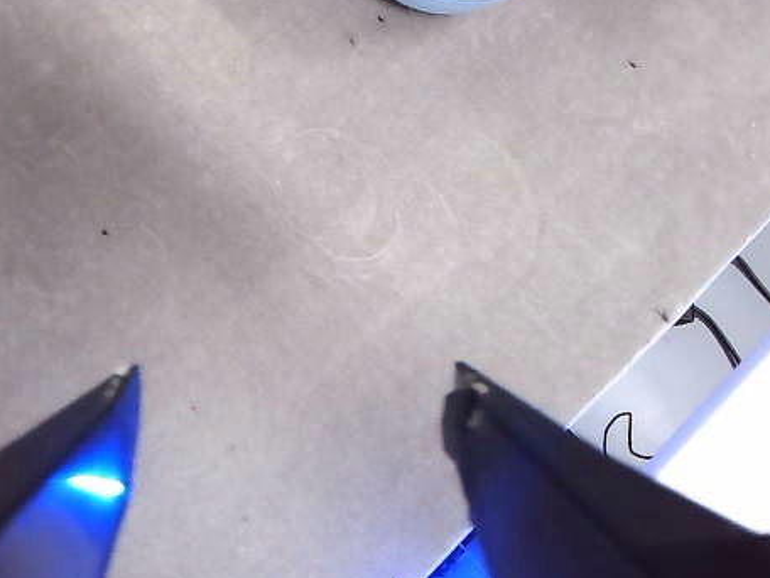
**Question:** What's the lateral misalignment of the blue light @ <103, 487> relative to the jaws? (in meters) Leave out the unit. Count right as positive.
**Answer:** -0.024

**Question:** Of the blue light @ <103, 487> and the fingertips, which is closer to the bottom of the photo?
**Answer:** the blue light @ <103, 487>

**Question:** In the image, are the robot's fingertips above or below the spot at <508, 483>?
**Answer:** above

